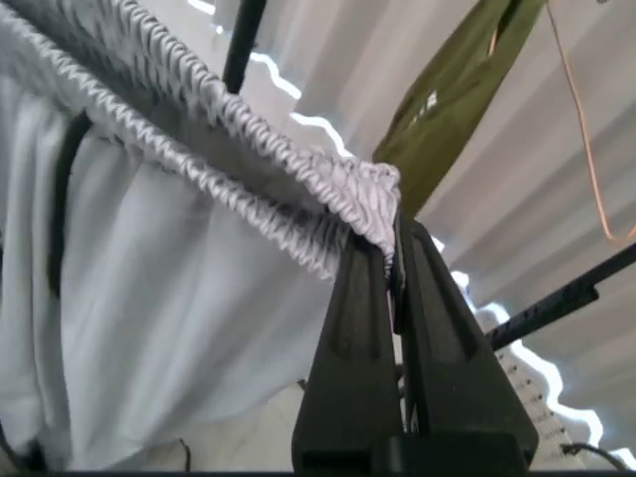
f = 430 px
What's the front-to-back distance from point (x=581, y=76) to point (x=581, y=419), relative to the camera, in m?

around 0.35 metres

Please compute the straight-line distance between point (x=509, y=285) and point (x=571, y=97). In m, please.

around 0.60 metres

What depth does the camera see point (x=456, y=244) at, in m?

around 1.44 metres

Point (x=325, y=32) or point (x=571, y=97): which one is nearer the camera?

point (x=571, y=97)

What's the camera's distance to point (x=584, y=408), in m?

around 1.33 metres

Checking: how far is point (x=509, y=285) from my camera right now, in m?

around 1.35 metres

